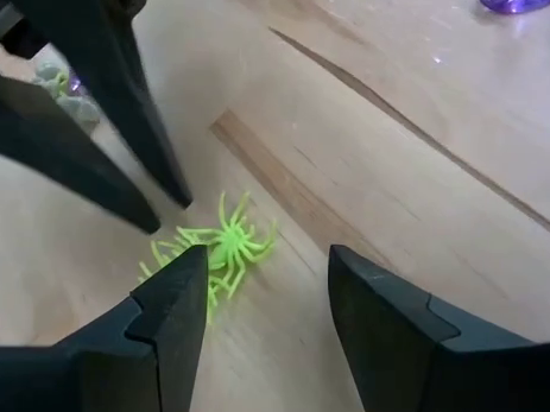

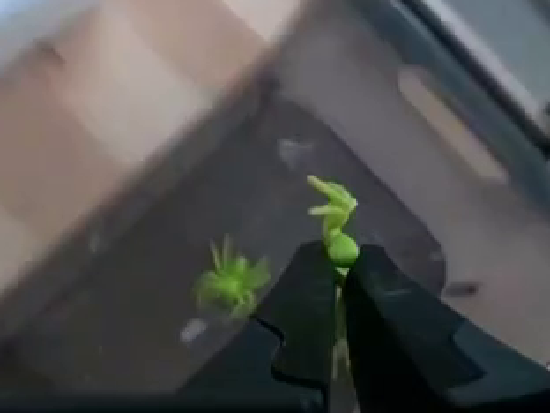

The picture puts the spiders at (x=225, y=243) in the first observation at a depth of 5 inches.
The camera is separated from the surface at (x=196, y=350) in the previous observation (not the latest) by 3 inches.
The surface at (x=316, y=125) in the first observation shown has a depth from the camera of 5 inches.
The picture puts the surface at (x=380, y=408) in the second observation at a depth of 3 inches.
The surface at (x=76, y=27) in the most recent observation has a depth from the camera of 10 inches.
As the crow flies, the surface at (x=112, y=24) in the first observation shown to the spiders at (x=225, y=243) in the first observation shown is 3 inches.
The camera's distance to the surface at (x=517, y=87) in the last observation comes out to 11 inches.
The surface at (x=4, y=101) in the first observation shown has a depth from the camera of 4 inches.
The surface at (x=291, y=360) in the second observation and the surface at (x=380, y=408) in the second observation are 1 inch apart.
